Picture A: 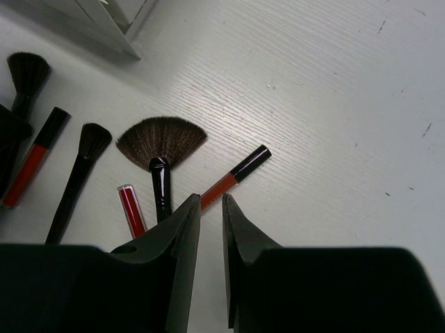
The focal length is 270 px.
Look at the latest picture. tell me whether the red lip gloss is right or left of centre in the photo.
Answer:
left
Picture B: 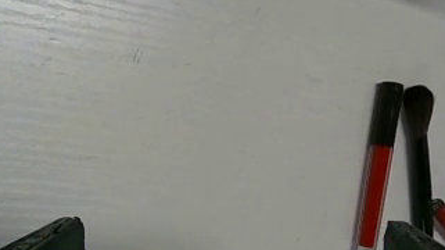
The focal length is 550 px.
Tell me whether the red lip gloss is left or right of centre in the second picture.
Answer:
right
